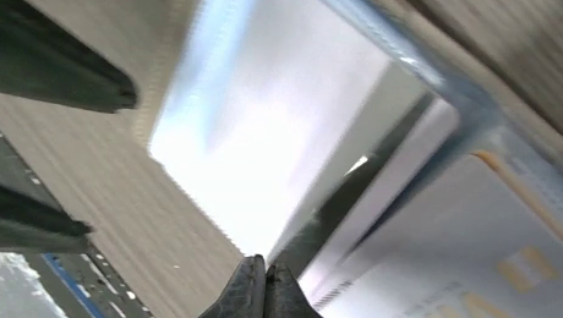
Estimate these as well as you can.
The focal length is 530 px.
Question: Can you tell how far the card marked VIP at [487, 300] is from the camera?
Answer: 4.8in

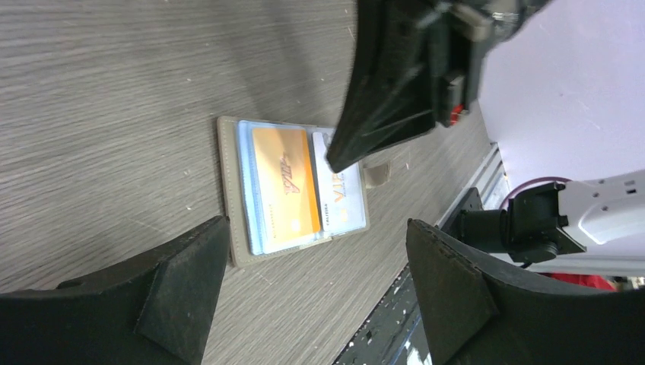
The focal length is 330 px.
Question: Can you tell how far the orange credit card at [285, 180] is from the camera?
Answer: 10.0in

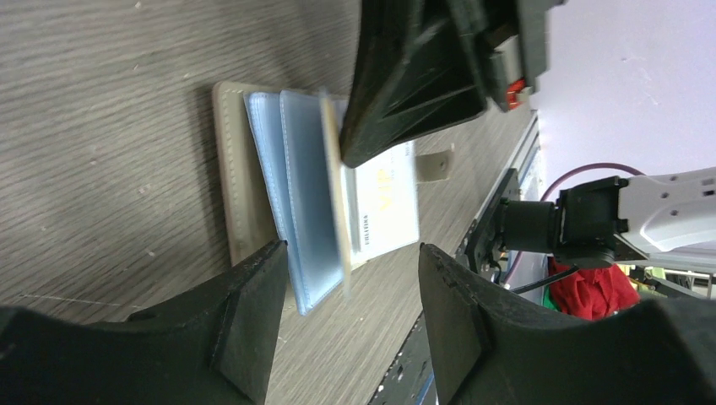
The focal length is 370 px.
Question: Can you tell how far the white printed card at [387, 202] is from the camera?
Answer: 9.2in

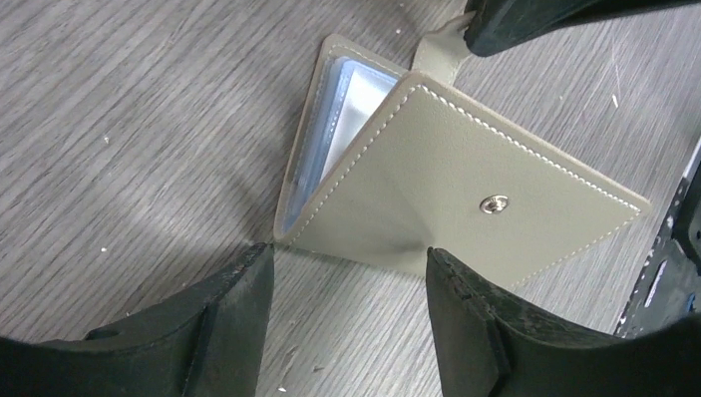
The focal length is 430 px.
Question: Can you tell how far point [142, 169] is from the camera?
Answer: 5.2in

